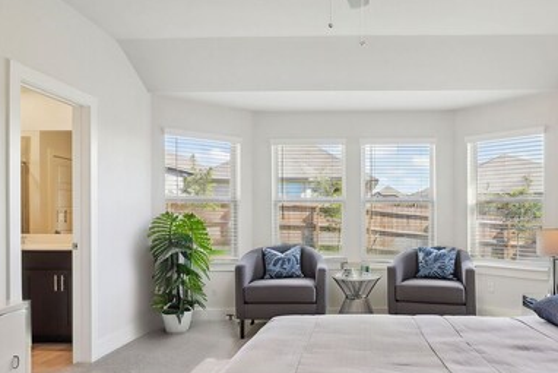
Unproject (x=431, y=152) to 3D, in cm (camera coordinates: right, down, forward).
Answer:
(195, -43, 576)

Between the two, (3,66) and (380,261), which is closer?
(3,66)

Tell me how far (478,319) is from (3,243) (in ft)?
10.5

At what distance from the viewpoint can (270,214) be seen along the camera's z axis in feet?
19.8

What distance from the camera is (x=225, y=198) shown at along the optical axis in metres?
6.00

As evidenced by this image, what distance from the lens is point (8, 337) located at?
2682 millimetres

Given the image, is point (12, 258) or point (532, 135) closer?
point (12, 258)

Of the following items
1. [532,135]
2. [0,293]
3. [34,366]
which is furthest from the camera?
[532,135]

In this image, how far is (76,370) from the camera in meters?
3.97

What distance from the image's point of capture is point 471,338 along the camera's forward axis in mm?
2437

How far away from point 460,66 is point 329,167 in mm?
2088

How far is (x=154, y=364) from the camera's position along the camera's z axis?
402 centimetres

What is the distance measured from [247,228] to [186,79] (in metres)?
1.92

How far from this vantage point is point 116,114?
488 centimetres

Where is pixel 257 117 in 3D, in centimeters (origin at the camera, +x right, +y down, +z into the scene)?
(-24, -86, 619)

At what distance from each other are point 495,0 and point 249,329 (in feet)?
12.9

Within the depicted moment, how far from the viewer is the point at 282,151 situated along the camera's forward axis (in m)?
6.16

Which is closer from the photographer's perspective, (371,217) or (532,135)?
(532,135)

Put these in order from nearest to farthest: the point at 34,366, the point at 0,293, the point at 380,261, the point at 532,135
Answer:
the point at 0,293 < the point at 34,366 < the point at 532,135 < the point at 380,261

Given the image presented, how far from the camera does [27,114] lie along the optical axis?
17.9 feet

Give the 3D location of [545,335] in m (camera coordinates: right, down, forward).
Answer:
(1.55, 0.87, 2.45)

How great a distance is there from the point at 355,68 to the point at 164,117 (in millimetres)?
2297

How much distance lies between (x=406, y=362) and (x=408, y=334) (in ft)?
1.86
